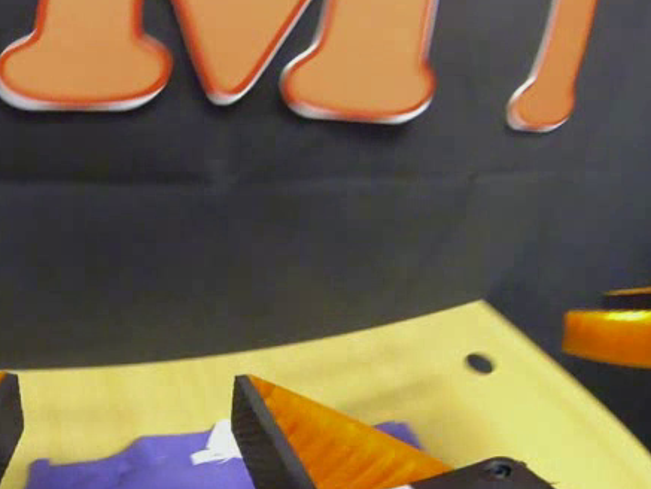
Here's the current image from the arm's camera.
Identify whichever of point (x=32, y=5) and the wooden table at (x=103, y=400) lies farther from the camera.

the wooden table at (x=103, y=400)

